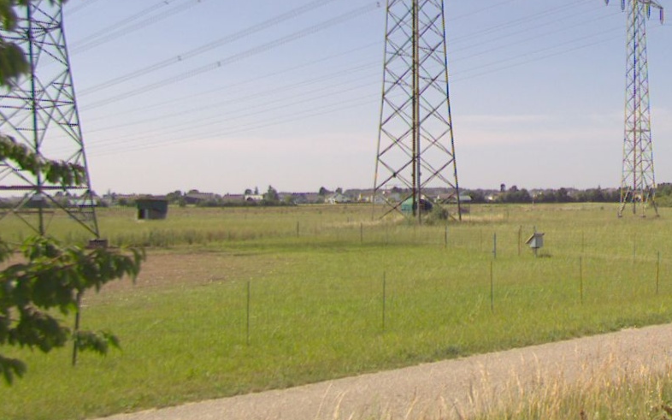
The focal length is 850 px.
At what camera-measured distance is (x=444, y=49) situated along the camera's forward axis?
65583mm

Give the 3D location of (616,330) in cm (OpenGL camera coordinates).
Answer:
(503, -210, -1471)

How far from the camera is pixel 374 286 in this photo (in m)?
22.6

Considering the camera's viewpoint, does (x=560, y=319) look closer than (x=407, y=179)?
Yes

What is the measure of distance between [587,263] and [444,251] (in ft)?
30.7

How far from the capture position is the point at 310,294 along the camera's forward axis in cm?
2095

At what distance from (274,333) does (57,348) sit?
336cm

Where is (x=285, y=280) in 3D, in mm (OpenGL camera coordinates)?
(-1273, -1894, -24465)

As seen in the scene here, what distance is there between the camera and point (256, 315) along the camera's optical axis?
17.7 m

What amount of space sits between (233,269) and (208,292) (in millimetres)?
7512

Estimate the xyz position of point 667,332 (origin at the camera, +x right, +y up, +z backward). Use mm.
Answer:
(5856, -2113, -14370)

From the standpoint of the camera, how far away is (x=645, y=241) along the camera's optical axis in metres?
38.5

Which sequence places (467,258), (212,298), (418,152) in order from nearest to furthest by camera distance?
(212,298) → (467,258) → (418,152)

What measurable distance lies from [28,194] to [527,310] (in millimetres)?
32630

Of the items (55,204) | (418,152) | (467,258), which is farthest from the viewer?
(418,152)

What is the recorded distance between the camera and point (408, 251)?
3676 cm

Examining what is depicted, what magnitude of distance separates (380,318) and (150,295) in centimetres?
795

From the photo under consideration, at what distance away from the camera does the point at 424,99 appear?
63.6m

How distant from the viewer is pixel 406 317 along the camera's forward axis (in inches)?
646

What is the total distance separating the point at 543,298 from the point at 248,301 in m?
6.65

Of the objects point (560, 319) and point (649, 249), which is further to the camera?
point (649, 249)

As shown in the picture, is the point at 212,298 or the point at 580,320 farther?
the point at 212,298

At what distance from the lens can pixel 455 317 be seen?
54.0 feet
